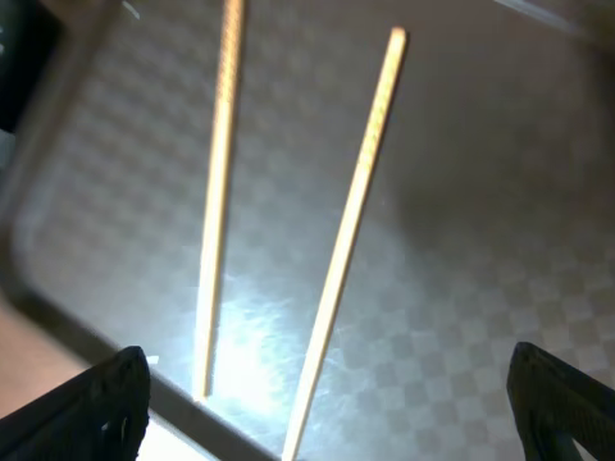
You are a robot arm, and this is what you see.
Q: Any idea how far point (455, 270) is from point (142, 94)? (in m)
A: 0.203
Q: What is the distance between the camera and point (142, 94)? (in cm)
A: 24.6
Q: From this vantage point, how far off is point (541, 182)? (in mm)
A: 203
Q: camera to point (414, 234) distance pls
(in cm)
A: 21.5
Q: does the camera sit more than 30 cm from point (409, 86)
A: Nope
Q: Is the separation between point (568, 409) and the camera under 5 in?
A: Yep
